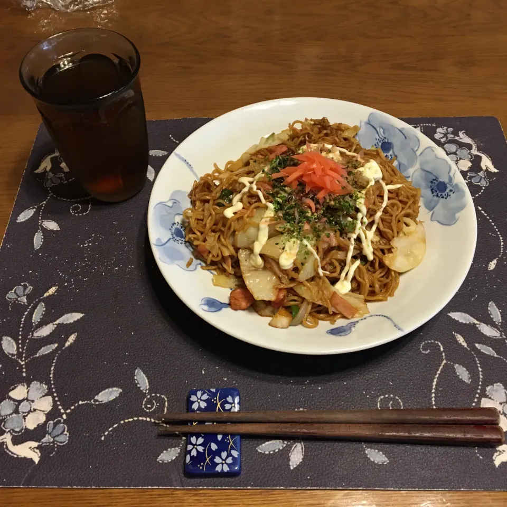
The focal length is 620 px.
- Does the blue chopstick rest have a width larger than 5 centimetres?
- Nope.
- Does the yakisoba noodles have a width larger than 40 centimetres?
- Nope.
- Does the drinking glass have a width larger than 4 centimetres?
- Yep.
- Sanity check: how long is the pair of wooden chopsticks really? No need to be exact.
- 22 centimetres.
